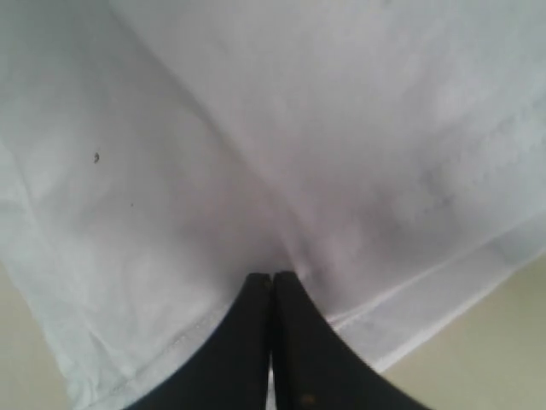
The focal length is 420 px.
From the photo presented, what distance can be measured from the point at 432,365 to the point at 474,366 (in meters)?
0.010

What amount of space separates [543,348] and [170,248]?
0.343 ft

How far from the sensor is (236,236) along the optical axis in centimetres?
13.0

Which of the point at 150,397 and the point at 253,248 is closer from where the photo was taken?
the point at 150,397

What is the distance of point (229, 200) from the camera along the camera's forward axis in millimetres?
129

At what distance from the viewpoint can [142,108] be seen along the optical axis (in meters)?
0.130

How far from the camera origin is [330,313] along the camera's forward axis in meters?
0.125

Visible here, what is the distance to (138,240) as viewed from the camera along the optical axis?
133 mm

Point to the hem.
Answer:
[444, 283]

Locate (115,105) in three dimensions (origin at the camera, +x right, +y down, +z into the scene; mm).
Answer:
(-48, -26, 130)

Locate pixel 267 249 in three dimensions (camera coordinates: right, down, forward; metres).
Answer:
(-0.001, 0.019, 0.129)

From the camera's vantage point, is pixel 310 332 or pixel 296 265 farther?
pixel 296 265

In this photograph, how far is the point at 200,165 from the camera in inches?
5.07

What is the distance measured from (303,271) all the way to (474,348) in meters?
0.050

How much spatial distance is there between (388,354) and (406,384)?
0.038 feet

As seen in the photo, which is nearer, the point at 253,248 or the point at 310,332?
the point at 310,332

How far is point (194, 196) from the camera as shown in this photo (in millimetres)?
130

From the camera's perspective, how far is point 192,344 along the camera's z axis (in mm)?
133
